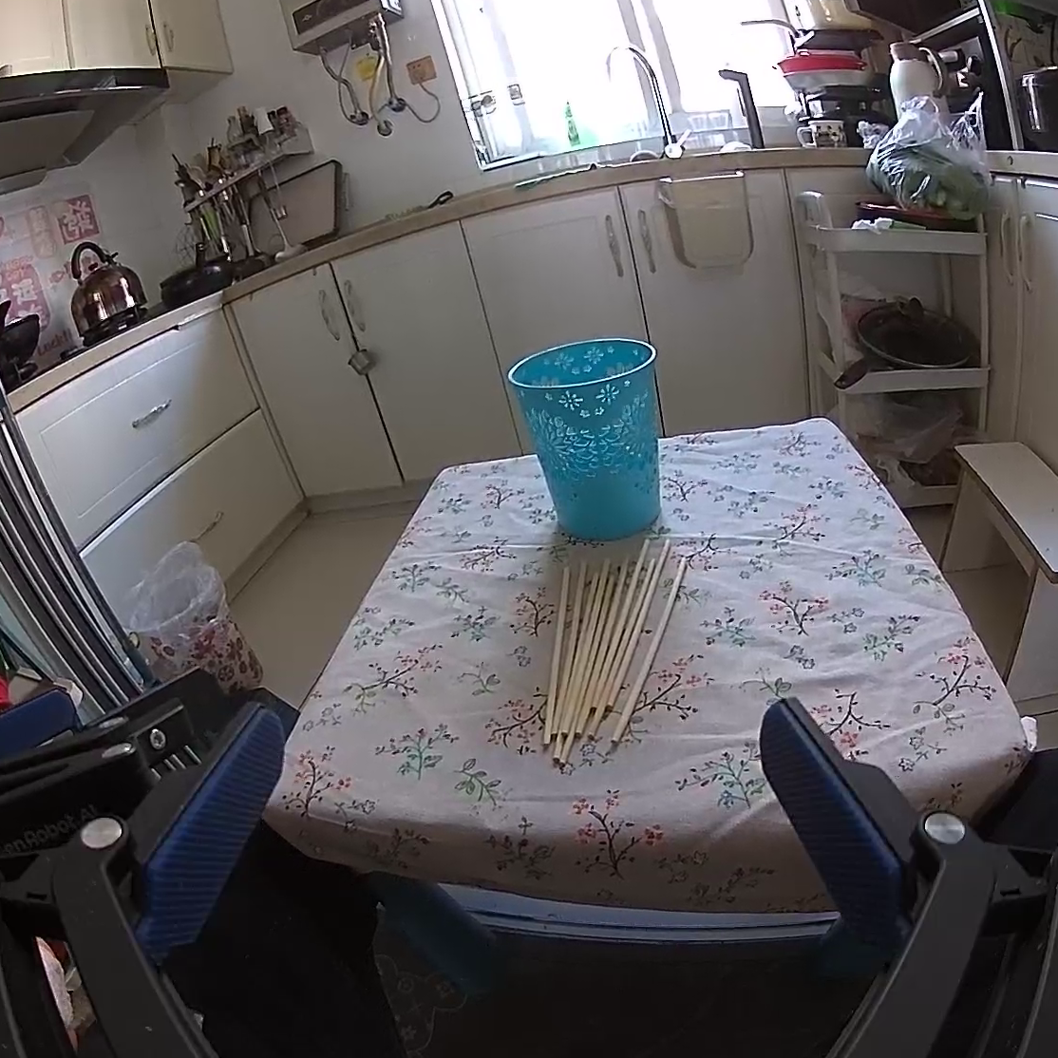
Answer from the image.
1. Depth-wise, the basket at [587, 396] or the white stool at [1014, 499]: which comes first? Answer in a sentence.
Pretty sure it's the basket.
2. will need to grip the basket at [587, 396], how wide is it
Tell me briefly.
Looks like 10.7 centimetres.
3. Out of the pale chopstick at [645, 670] and the white shelf rack at [824, 241], which is closer in? Answer in a sentence.
The closer one is the pale chopstick.
